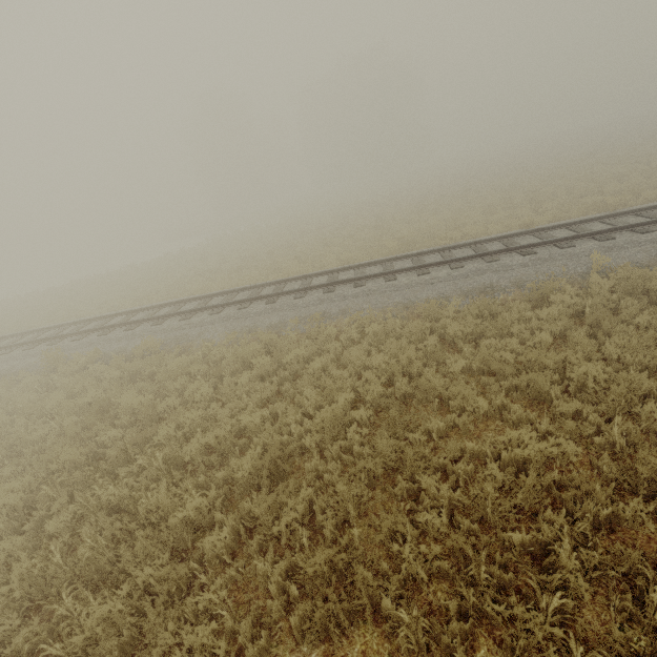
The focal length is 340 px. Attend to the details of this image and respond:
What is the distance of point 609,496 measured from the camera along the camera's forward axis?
4.20m

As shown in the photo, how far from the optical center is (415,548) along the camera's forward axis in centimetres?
381

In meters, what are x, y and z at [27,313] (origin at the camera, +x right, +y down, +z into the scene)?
(-20.03, -0.99, 22.58)

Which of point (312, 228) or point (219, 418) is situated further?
point (312, 228)

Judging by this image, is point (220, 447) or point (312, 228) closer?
point (220, 447)

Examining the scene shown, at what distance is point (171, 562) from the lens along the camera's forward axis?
472 cm

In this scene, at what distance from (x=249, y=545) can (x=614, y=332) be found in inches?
308

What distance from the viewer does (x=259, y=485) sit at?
5700mm

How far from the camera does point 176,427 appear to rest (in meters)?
7.56

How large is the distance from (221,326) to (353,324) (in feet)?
15.6

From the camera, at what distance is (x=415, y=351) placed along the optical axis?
807cm

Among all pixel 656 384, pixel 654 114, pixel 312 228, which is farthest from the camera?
pixel 654 114

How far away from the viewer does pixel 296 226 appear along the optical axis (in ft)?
97.4

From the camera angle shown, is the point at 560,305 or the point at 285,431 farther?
the point at 560,305

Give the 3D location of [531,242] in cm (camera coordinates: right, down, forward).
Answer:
(694, -295, 1141)

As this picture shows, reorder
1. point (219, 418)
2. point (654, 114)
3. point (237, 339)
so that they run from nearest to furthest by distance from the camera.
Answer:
point (219, 418), point (237, 339), point (654, 114)

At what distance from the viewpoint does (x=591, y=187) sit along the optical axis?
16.5 metres

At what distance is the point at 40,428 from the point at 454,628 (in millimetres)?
9924
